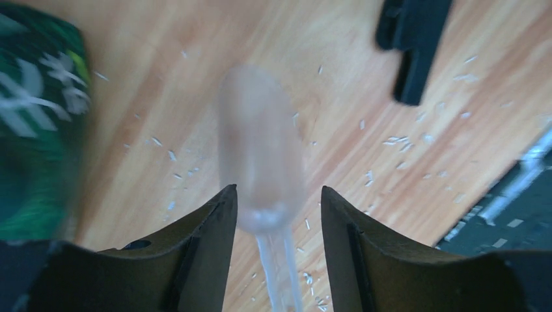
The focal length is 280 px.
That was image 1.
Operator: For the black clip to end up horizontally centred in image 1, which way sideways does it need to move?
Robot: left
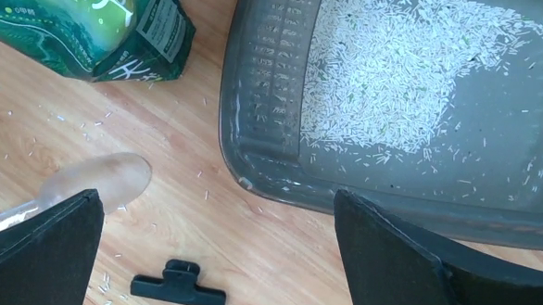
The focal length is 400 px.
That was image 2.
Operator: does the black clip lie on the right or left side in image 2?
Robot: left
